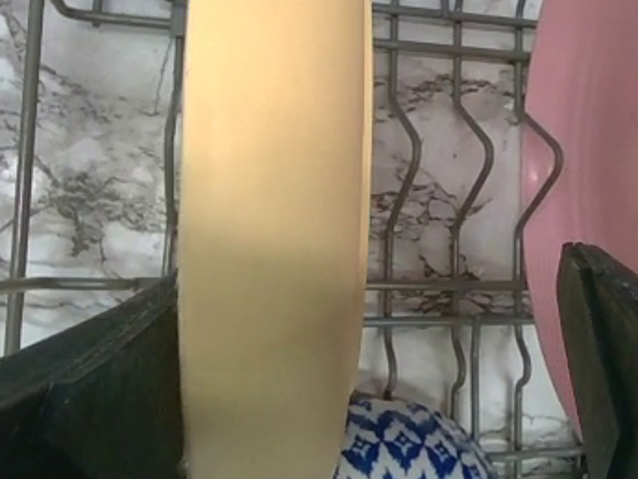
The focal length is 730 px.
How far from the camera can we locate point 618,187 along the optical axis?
0.262 meters

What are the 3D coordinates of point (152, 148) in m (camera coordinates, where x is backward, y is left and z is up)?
(-0.298, 0.065, 0.036)

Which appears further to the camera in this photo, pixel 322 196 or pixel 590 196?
pixel 590 196

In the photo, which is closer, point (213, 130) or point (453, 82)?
point (213, 130)

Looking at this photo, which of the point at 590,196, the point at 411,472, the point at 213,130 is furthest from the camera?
the point at 590,196

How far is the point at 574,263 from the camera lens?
0.441ft

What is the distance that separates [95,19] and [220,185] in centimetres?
21.8

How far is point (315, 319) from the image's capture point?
116mm

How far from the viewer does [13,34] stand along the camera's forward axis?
292 mm

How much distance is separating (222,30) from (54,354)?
1.87 inches

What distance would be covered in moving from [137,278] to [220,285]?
0.201 meters

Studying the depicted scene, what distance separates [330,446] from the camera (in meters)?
0.131

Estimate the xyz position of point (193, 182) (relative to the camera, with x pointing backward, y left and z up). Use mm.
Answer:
(-99, 16, 8)

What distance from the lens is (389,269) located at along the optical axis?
0.998 ft

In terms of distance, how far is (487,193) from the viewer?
313mm

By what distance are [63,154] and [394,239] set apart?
0.134m

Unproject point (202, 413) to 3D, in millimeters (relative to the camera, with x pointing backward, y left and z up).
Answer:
(-111, 16, -25)

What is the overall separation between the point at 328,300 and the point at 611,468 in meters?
0.055

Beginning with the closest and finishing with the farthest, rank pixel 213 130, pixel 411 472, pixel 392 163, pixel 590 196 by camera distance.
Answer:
pixel 213 130
pixel 411 472
pixel 590 196
pixel 392 163

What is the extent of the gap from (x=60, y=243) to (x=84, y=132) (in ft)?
0.142

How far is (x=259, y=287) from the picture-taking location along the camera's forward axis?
10.7 cm

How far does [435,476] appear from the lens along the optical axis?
258 mm

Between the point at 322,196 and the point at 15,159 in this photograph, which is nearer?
the point at 322,196
